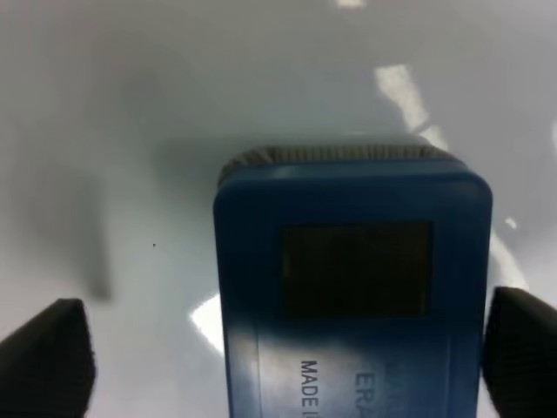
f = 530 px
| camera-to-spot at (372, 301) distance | 108 mm |
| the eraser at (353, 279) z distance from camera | 107 mm |
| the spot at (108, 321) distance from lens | 137 mm |
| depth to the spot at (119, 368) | 141 mm |
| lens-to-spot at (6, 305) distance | 135 mm |
